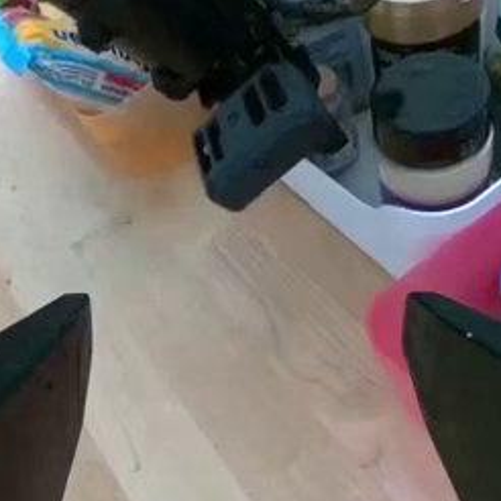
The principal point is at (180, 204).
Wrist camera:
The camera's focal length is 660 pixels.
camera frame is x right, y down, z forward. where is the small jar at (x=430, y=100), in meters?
(0.095, -0.041, 0.251)

